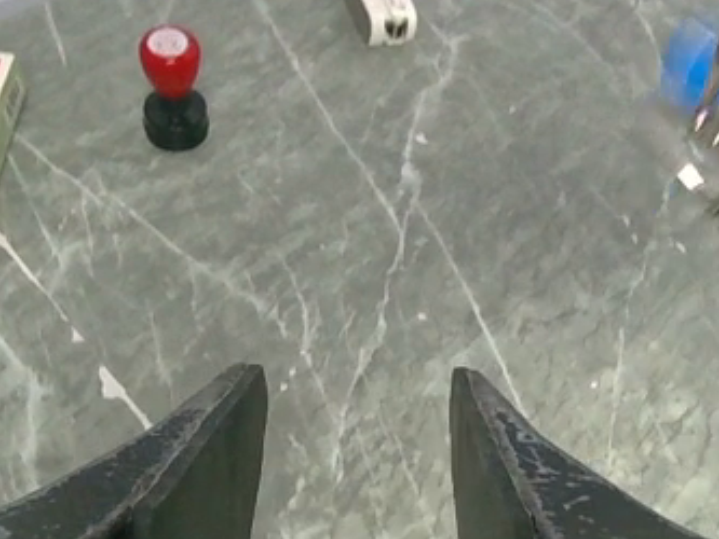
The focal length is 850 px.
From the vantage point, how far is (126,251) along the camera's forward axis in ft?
1.66

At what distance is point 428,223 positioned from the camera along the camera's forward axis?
0.54 m

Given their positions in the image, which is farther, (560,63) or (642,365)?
(560,63)

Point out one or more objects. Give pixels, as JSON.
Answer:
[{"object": "blue-headed key", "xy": [696, 61]}]

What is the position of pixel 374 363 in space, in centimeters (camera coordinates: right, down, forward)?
(0.9, 5.4, 48.1)

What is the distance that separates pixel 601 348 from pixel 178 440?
0.43 meters

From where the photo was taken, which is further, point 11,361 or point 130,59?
point 130,59

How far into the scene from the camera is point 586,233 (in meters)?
0.55

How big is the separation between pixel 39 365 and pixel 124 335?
4.6 cm

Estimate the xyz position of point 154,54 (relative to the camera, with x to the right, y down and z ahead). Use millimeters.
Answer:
(-118, -124, 493)

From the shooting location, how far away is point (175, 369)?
46.5 cm

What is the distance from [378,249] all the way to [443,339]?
0.07 meters

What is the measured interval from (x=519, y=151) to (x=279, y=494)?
291 mm

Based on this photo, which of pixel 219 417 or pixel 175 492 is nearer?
pixel 175 492

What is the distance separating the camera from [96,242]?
505 millimetres

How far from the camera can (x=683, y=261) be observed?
54.7 cm

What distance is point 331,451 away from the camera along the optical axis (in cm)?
44.9

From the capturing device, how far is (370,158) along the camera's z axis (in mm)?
566
